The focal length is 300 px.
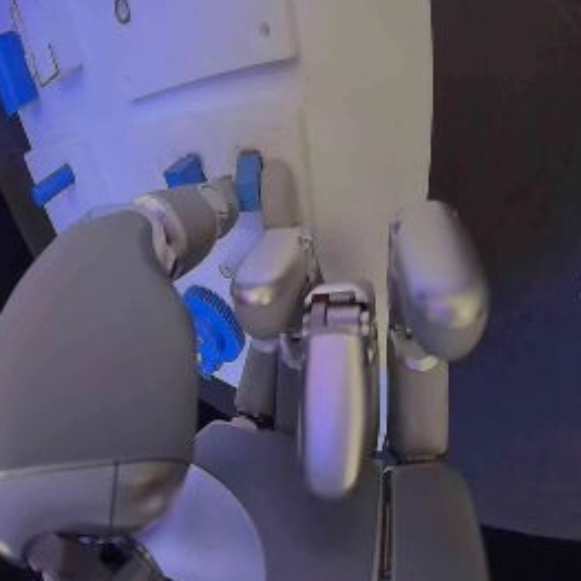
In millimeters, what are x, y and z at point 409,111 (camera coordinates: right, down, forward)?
(47, -52, 103)

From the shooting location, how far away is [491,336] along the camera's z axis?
147 millimetres

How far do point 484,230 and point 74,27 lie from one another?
253 millimetres

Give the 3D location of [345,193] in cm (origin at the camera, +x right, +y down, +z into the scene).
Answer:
(2.5, -3.4, 13.3)

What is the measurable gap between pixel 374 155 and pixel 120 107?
15.5 centimetres

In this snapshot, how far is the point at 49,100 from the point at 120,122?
104 millimetres

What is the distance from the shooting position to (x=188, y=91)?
133mm

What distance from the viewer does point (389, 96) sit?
0.337ft

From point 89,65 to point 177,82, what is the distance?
0.293 feet

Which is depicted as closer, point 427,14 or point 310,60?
point 427,14

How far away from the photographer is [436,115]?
0.335 feet

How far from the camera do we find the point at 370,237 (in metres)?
0.14

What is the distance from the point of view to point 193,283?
23.1 centimetres

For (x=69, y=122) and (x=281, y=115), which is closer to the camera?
(x=281, y=115)

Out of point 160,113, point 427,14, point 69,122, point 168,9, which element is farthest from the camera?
point 69,122

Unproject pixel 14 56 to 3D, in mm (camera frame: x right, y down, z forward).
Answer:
(-226, -158, 150)

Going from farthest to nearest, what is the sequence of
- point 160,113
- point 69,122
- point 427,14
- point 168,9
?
point 69,122
point 160,113
point 168,9
point 427,14

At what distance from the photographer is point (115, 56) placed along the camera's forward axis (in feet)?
0.42

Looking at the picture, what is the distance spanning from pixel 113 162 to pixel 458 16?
0.728 ft

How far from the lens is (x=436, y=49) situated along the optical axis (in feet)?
0.29

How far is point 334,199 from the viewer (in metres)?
0.14

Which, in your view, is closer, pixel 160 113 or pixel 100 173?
pixel 160 113

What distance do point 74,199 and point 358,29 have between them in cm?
26.9
